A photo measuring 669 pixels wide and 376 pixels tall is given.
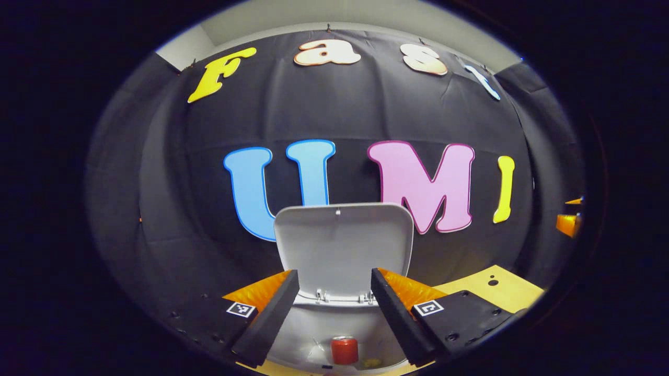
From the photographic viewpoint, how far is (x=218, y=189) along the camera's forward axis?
43.0 centimetres

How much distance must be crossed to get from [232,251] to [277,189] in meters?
0.33

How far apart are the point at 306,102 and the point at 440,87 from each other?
454 mm

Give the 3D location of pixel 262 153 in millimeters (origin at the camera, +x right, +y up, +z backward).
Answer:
(-194, 122, -409)

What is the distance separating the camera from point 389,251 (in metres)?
0.21

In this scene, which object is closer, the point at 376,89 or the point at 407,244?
the point at 407,244

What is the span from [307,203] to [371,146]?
0.24m

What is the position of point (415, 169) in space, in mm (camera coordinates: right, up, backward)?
(216, 71, -407)

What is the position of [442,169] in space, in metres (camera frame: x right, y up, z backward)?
(0.307, 0.077, -0.401)

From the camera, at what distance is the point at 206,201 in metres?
0.44

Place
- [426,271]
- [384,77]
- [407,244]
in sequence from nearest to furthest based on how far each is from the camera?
[407,244], [384,77], [426,271]

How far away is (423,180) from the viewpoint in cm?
40.9

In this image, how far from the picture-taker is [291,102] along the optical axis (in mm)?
399

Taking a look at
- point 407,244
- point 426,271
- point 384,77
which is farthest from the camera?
point 426,271

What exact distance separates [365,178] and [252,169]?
0.31 meters

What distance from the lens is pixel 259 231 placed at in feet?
1.47

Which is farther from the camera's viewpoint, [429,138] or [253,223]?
[253,223]

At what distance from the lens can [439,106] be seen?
1.242ft

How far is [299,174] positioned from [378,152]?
0.699ft

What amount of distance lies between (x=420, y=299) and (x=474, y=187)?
523 millimetres

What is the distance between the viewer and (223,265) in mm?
492

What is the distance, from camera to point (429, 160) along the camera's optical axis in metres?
0.40

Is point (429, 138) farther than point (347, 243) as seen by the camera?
Yes
